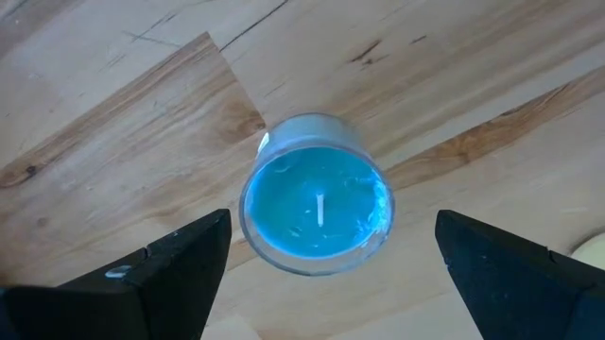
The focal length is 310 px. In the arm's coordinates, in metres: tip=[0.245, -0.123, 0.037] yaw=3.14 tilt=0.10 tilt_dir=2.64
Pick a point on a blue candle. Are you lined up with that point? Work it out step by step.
Blue candle: at (318, 203)
Going straight down, the gripper lands at: (332, 225)
Offset right in the image ≈ -0.005 m
Offset up in the image ≈ 0.009 m
Image right, in the arm's axes = (cos(yaw), sin(yaw)) = (cos(3.14), sin(3.14)) = (-1.000, 0.002)
Image up, in the arm's axes = (-sin(yaw), cos(yaw)) = (-0.002, -1.000)
Move = offset right × image right + offset up × image up = -0.005 × (-1.000, 0.002) + 0.009 × (-0.002, -1.000) = (0.005, -0.009) m
New position = tip + move = (0.245, -0.123) + (0.005, -0.009) = (0.250, -0.132) m
Distance to move = √(0.005² + (-0.009)²) = 0.010 m
Lined up (within 0.02 m)? 0.010 < 0.02, so yes
